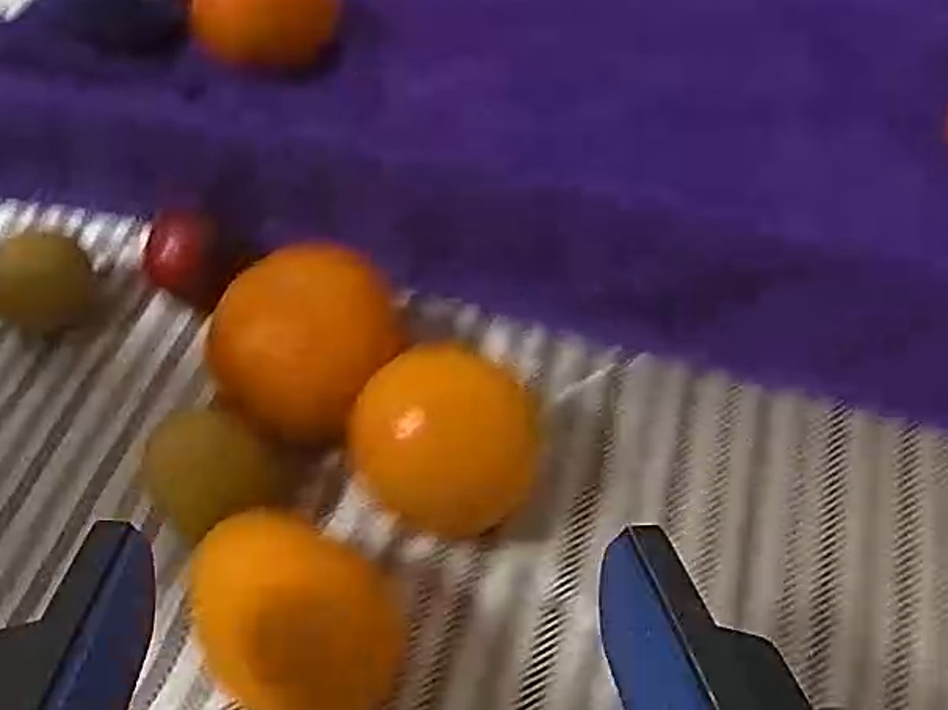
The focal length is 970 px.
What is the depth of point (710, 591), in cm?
15.9
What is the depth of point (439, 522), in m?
0.164
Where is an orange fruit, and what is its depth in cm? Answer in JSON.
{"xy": [439, 430], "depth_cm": 16.0}
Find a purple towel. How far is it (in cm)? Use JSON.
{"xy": [632, 90], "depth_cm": 25.4}
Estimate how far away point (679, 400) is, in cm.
18.8
